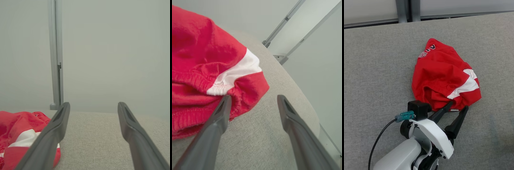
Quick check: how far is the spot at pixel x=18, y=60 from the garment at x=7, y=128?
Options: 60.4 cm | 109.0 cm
60.4 cm
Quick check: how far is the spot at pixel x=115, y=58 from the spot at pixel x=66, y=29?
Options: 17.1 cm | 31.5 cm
31.5 cm
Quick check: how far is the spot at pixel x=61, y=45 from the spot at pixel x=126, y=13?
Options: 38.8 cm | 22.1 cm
38.8 cm
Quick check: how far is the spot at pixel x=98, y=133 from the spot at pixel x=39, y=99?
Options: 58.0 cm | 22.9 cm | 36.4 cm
58.0 cm
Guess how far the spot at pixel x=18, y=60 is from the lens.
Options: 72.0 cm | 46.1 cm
72.0 cm
